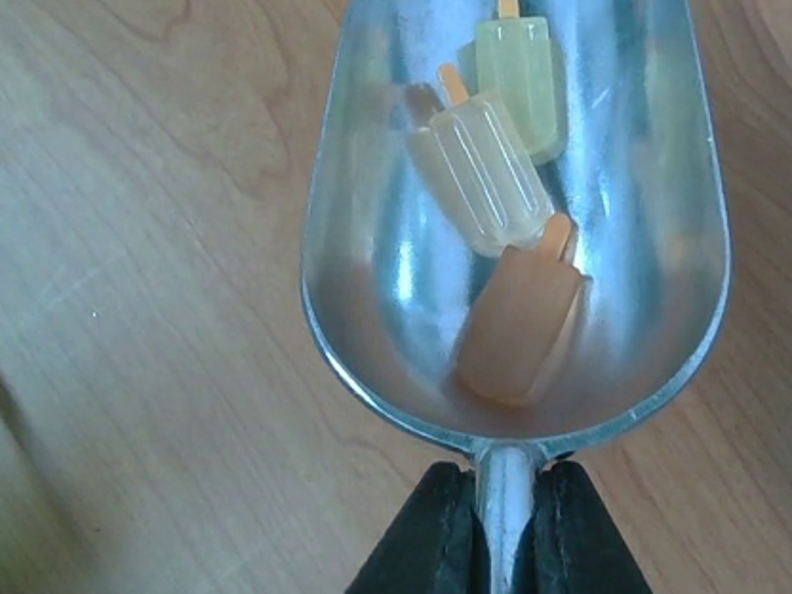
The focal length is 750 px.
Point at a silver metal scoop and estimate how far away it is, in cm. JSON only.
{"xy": [395, 278], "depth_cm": 10.6}
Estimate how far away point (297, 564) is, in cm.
22.0
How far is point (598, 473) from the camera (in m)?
0.228
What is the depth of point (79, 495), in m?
0.220
